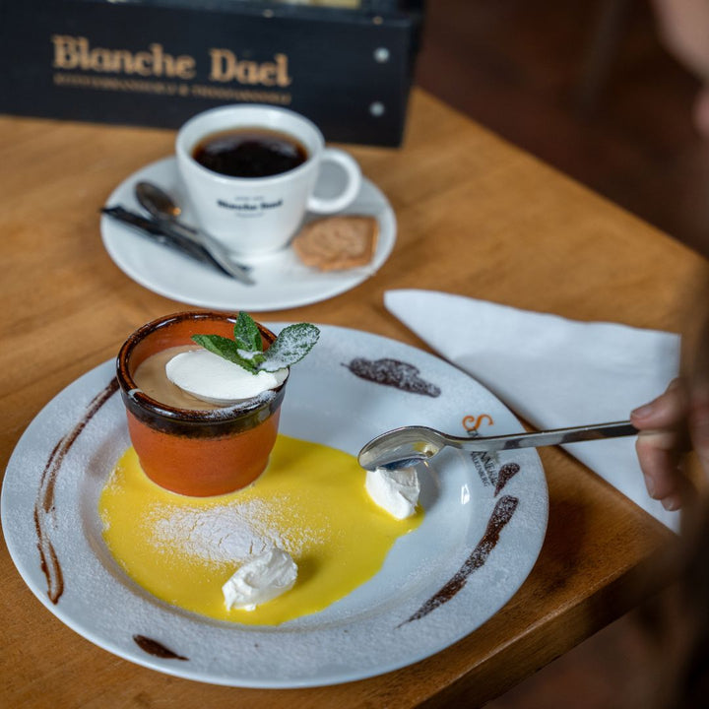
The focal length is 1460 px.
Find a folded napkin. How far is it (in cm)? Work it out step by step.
Position in the image: (552, 372)
Endpoints: (387, 292), (676, 514)
Size in the image = √((676 − 387)² + (514 − 292)²) = 364 px
Physical size ≈ 18.5 cm
Depth = focal length × physical size ÷ size in the image = 1460 × 18.5 ÷ 364 = 74.2 cm
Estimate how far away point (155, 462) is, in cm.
63.5
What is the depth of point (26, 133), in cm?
89.3
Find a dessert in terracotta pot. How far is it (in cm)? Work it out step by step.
Position in the image: (206, 398)
Endpoints: (157, 483), (251, 319)
Size in the image = √((251 − 157)² + (483 − 319)²) = 189 px
Physical size ≈ 8.2 cm
Depth = focal length × physical size ÷ size in the image = 1460 × 8.2 ÷ 189 = 63.3 cm
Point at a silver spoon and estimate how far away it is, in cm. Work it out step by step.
Position in the image: (434, 441)
Endpoints: (359, 453), (635, 429)
Size in the image = √((635 − 359)² + (453 − 429)²) = 277 px
Physical size ≈ 12.5 cm
Depth = focal length × physical size ÷ size in the image = 1460 × 12.5 ÷ 277 = 65.9 cm
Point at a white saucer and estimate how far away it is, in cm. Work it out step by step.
Position in the image: (222, 287)
Endpoints: (103, 242), (378, 266)
Size in the image = √((378 − 103)² + (266 − 242)²) = 276 px
Physical size ≈ 14.7 cm
Depth = focal length × physical size ÷ size in the image = 1460 × 14.7 ÷ 276 = 77.8 cm
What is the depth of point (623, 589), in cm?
64.4
